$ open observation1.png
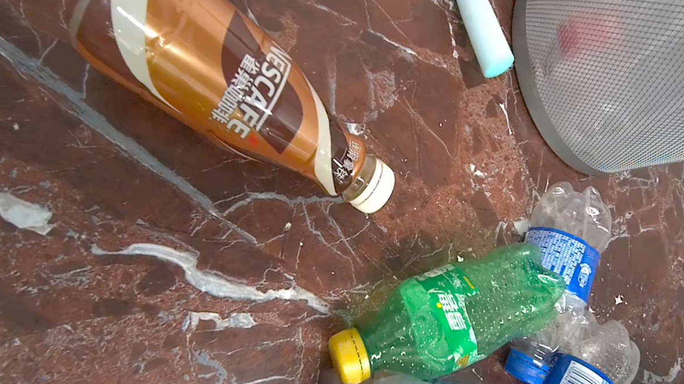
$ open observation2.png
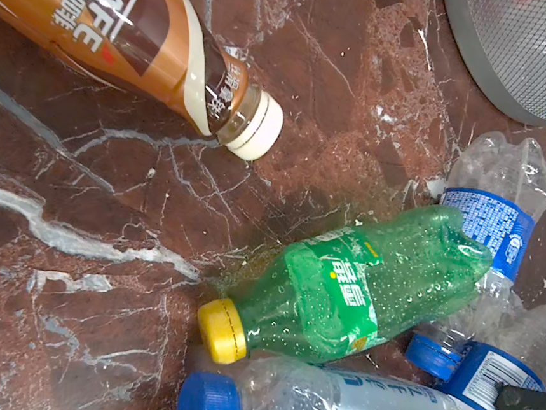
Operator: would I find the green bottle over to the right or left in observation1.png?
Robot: Right.
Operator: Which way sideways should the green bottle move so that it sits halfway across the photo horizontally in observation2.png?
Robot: Left.
